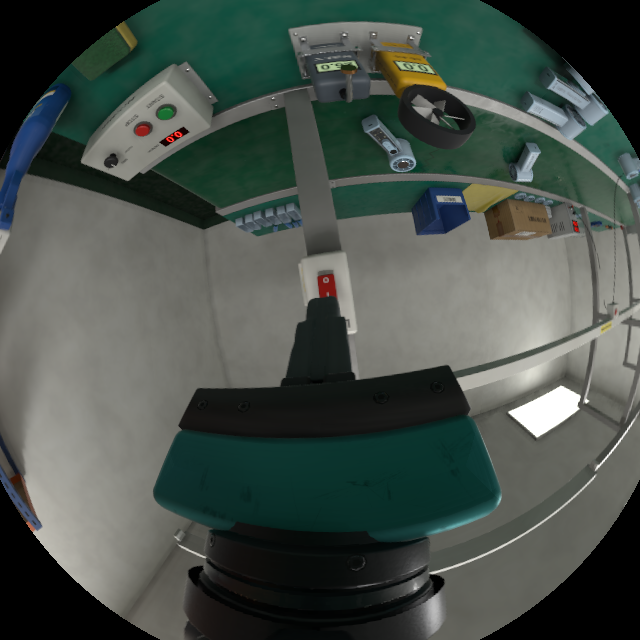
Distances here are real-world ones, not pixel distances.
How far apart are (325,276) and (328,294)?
0.017 m

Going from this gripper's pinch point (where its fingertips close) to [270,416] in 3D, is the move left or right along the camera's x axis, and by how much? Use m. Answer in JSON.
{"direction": "left", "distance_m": 0.019}

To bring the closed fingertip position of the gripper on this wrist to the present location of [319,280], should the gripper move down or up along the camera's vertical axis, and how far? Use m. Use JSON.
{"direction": "up", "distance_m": 0.031}

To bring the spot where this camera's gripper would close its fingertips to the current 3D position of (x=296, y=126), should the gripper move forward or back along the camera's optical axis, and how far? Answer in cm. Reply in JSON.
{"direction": "forward", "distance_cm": 5.0}

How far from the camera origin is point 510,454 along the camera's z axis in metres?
1.146

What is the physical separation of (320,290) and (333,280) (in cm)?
1.5

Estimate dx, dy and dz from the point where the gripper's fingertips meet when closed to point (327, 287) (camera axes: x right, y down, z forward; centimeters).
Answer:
(0.3, -2.5, 3.7)

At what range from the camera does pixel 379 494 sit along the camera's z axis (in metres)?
0.034

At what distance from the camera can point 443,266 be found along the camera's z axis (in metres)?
1.802

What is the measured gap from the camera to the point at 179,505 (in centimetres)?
3.3

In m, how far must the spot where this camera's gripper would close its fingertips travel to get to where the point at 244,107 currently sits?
0.367

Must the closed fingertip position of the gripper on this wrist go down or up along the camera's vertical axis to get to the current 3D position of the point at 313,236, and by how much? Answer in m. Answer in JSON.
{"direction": "up", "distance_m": 0.087}

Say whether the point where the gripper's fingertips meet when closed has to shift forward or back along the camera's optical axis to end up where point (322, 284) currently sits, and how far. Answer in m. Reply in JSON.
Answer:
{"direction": "forward", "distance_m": 0.038}

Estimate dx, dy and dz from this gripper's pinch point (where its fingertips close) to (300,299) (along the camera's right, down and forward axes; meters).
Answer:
(-0.187, -0.188, 1.852)

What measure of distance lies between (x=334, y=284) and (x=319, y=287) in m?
0.014

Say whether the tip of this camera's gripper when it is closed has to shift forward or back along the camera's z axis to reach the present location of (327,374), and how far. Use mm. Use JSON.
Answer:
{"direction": "back", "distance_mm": 72}

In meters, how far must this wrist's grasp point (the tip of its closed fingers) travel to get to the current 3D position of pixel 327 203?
0.140

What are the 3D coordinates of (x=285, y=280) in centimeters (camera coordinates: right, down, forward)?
(-32.6, -37.4, 199.9)

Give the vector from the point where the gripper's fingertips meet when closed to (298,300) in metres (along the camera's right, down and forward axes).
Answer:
(-0.206, -0.179, 1.855)

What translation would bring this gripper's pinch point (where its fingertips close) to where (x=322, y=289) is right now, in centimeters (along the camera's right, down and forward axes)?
(-0.2, -2.3, 3.7)
